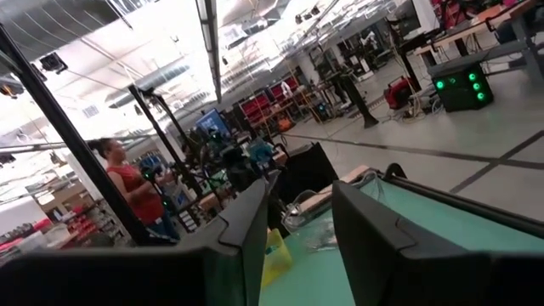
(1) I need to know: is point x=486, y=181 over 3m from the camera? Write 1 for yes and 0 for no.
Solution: 0
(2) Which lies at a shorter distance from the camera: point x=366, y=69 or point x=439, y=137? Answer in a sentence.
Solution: Measured from the camera, the closer of point x=366, y=69 and point x=439, y=137 is point x=439, y=137.
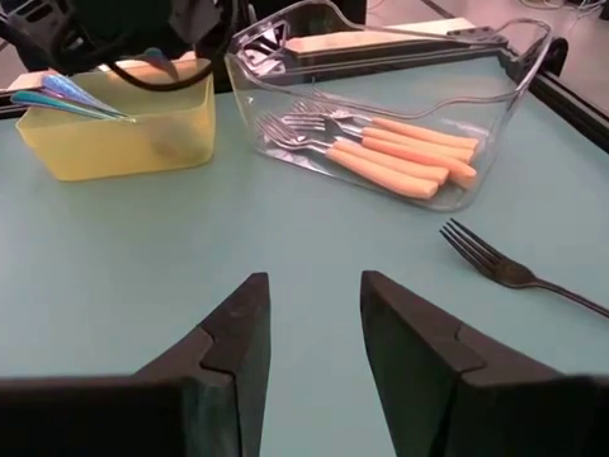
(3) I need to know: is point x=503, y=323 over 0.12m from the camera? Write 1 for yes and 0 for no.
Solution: 1
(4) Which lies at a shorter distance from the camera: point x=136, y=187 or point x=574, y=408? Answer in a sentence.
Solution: Measured from the camera, the closer of point x=136, y=187 and point x=574, y=408 is point x=574, y=408.
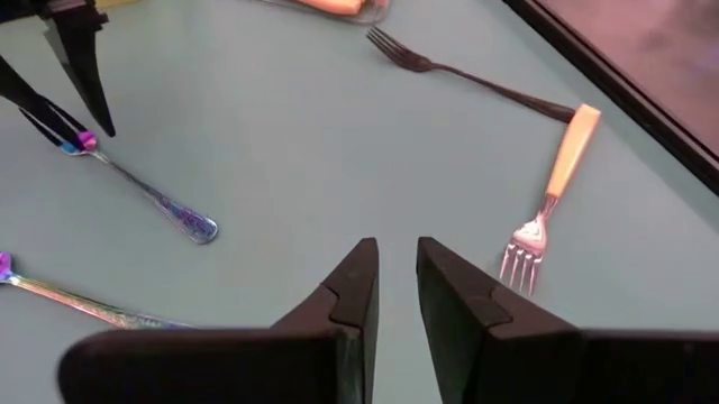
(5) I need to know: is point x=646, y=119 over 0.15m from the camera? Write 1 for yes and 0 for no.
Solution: 1
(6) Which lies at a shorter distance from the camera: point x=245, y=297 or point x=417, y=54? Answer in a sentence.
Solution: Measured from the camera, the closer of point x=245, y=297 and point x=417, y=54 is point x=245, y=297.
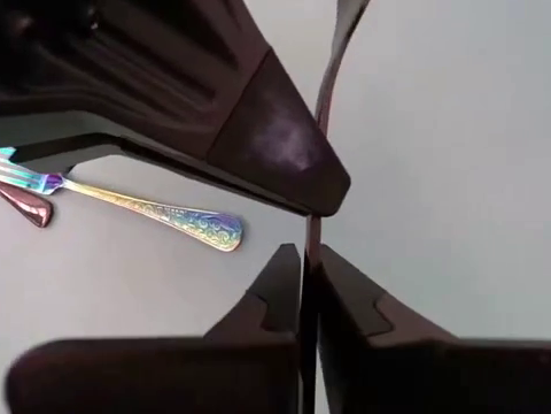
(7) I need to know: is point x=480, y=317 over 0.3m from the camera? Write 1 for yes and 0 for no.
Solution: 0
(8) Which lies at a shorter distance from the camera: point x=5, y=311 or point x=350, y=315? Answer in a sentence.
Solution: Measured from the camera, the closer of point x=5, y=311 and point x=350, y=315 is point x=350, y=315.
